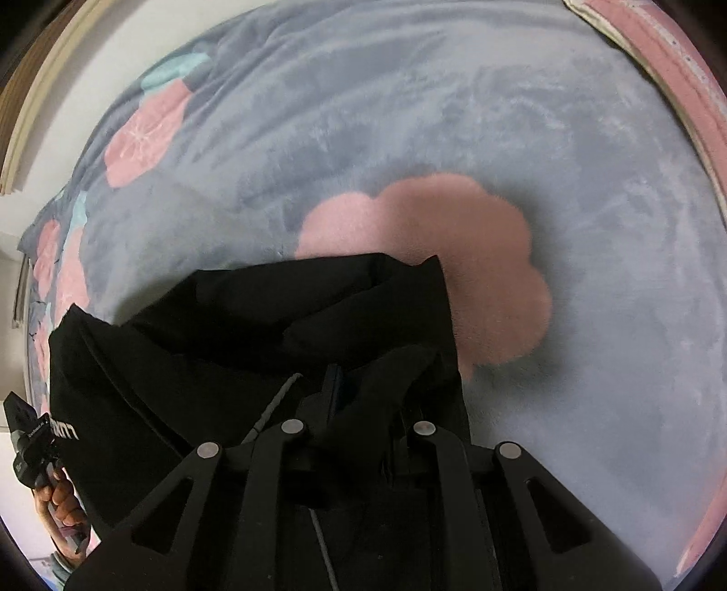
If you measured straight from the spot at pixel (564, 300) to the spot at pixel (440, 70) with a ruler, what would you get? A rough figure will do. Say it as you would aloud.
nineteen centimetres
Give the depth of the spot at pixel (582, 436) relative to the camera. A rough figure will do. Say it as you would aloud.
eleven centimetres
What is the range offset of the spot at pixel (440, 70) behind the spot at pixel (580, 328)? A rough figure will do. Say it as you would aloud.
three centimetres
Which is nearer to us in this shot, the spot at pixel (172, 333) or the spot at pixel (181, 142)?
the spot at pixel (172, 333)
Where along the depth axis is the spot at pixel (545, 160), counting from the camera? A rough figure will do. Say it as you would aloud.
thirteen centimetres
